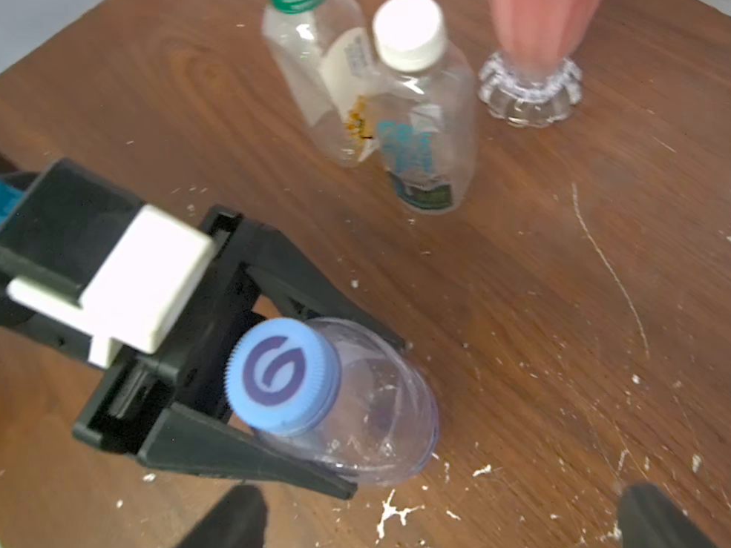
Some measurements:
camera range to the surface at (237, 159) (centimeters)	47.3
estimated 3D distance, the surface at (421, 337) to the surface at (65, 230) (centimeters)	27.5
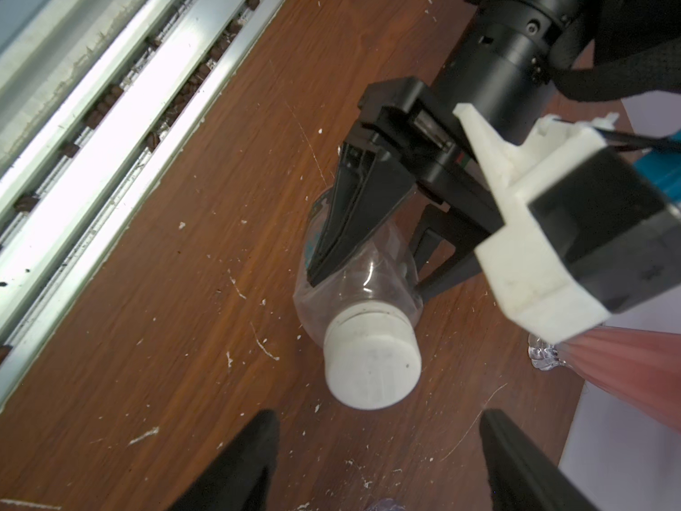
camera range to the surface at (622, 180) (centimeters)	7.3
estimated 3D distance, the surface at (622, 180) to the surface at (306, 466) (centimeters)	32.6
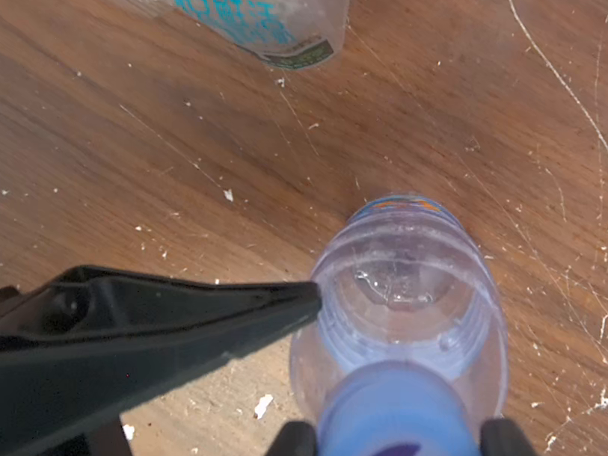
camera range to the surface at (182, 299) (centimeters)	14.8
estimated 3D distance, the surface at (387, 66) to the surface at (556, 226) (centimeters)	13.1
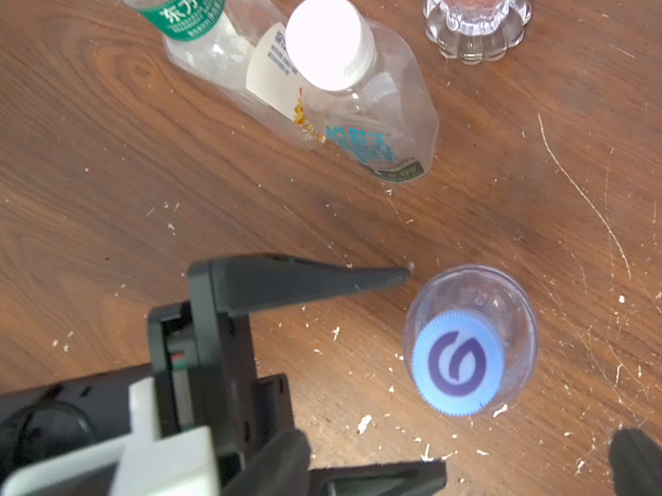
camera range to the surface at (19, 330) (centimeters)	45.7
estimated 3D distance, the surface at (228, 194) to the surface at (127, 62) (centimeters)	16.6
